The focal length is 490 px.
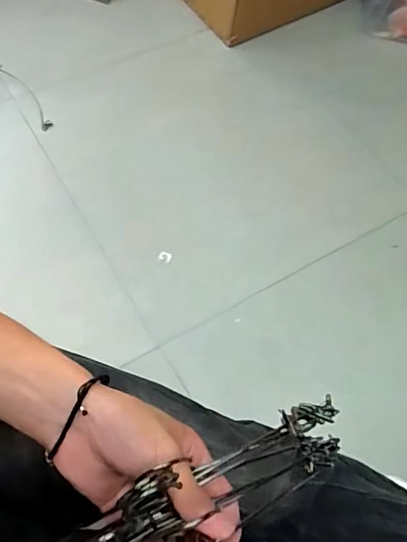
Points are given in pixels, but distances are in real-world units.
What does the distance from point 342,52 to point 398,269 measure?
2.332ft

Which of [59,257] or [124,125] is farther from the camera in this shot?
[124,125]

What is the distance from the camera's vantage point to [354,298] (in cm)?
110.9

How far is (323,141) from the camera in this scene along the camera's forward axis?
4.663 ft

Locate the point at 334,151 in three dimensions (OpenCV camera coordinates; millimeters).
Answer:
(361, -337, 1416)

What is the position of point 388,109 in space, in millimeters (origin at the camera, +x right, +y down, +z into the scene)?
(515, -455, 1434)

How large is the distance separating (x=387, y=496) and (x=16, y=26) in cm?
150.9

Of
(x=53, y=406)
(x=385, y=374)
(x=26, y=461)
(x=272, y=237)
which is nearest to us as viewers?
(x=53, y=406)

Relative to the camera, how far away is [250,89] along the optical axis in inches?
56.12

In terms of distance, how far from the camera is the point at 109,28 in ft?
4.646

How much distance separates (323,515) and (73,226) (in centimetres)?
75.2

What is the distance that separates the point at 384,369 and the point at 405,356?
0.204 feet

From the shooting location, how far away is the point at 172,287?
1062 millimetres

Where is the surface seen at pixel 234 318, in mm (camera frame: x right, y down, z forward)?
(63, 103, 1043)

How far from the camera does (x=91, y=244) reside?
106.5 centimetres

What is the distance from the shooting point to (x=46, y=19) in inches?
56.21

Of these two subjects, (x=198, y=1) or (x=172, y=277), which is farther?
(x=198, y=1)

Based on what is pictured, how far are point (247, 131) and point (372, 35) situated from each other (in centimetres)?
47.9

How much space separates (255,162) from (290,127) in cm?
13.7

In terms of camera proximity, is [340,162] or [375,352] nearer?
[375,352]

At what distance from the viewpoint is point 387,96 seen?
1.439 metres

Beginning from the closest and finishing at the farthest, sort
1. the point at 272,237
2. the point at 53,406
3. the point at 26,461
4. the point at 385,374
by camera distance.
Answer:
1. the point at 53,406
2. the point at 26,461
3. the point at 385,374
4. the point at 272,237

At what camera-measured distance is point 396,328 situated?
1.106m
